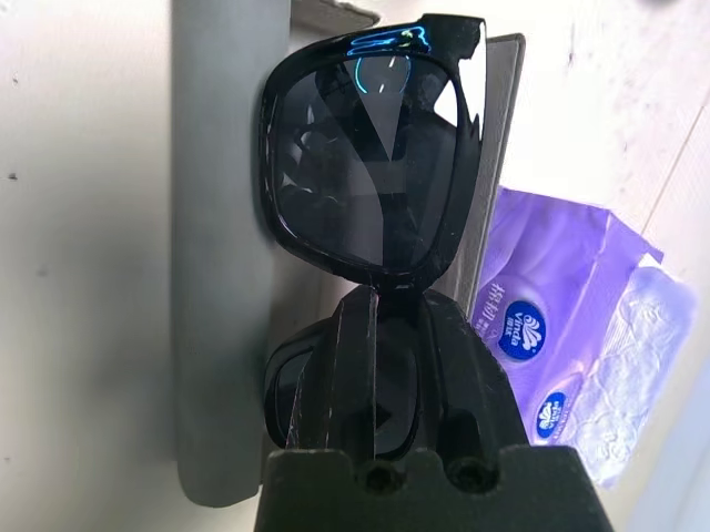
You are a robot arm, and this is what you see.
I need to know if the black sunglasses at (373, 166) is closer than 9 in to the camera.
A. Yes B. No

A.

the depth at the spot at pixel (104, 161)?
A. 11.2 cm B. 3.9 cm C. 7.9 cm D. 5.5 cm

A.

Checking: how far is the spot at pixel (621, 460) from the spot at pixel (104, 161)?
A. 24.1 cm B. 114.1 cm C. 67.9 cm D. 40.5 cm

A.

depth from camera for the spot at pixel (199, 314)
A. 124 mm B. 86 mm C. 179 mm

A.

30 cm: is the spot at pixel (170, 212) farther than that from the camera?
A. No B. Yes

A.

